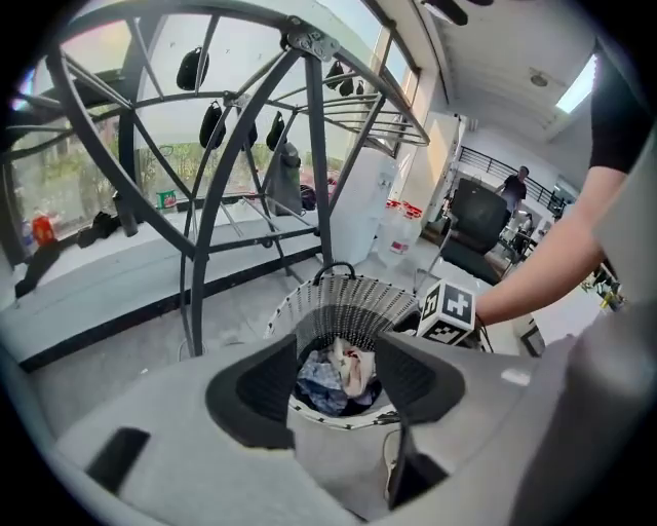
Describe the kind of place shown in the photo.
It is a bright indoor room with large windows along one side and what looks like an office or workspace area in the background.
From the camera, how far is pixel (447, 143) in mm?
1396 millimeters
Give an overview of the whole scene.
A woven basket with fabric items inside stands on the floor in front of the gripper, beside a large dark metal frame with dark items hanging around it. A person's arm reaches in from the right near a cube with black and white markers. An office chair and another person can be seen further back.
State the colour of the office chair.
The office chair is black.
